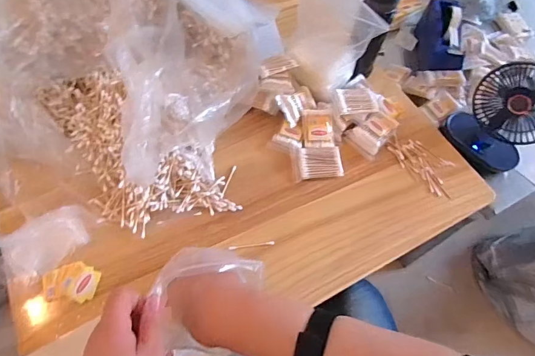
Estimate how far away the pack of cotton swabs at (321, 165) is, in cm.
69.3
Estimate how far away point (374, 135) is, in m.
0.71
